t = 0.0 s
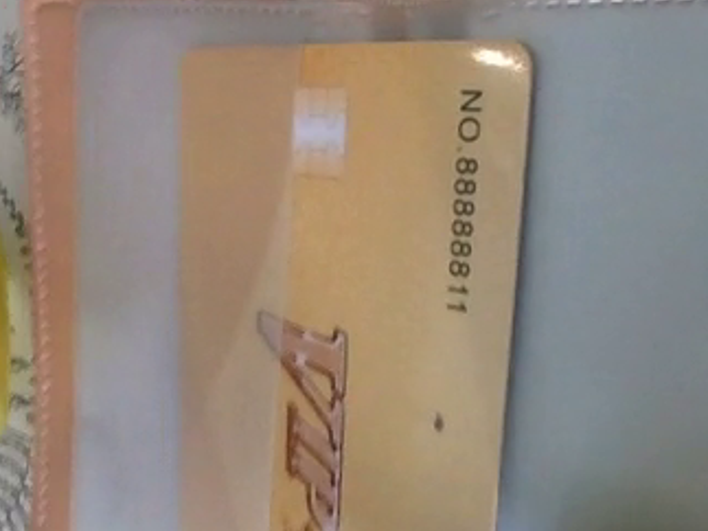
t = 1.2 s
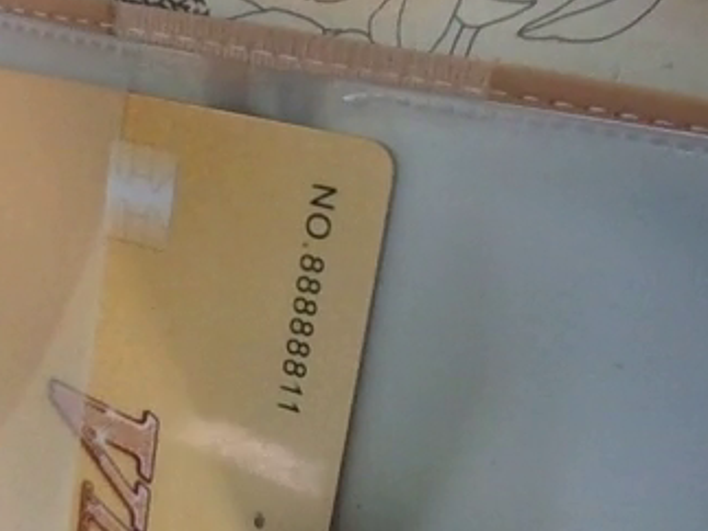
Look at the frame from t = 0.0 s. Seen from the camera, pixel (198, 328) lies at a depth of 131 millimetres.
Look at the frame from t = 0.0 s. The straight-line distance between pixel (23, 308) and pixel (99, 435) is 32 millimetres.
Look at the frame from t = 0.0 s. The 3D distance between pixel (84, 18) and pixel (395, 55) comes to 67 millimetres.
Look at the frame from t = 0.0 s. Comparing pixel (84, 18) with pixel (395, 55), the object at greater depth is pixel (84, 18).
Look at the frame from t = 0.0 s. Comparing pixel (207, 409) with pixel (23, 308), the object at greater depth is pixel (23, 308).
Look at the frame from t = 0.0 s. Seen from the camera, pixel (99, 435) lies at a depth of 151 millimetres.
